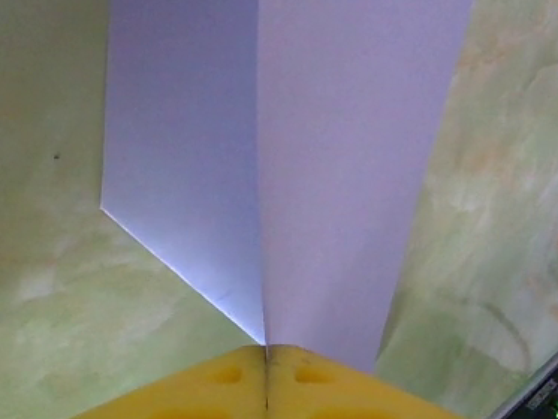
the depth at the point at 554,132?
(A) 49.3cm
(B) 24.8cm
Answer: B
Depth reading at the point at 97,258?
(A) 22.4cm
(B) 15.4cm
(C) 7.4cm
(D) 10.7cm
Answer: D
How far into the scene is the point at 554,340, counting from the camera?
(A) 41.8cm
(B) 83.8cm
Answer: A
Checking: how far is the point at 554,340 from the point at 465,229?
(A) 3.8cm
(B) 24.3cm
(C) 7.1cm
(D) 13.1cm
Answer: B
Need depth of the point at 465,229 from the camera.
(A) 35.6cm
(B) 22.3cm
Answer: B
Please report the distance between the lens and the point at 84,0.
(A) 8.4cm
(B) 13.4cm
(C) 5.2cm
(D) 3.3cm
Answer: A
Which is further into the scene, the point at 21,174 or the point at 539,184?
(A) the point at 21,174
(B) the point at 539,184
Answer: B
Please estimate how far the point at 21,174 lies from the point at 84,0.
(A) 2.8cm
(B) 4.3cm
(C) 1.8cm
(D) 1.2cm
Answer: A
